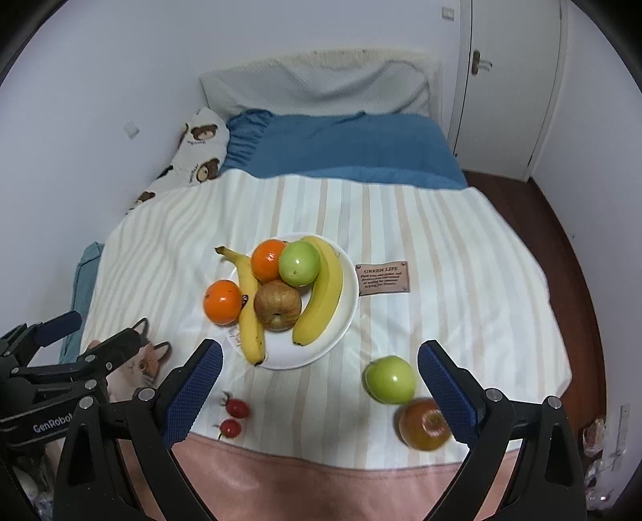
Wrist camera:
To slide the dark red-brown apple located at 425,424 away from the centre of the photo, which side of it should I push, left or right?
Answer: left
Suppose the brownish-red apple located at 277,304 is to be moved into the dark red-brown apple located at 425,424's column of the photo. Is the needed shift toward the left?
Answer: no
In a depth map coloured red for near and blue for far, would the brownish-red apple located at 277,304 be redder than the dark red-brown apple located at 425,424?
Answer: no
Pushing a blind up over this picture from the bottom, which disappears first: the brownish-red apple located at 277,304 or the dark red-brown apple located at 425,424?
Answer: the dark red-brown apple
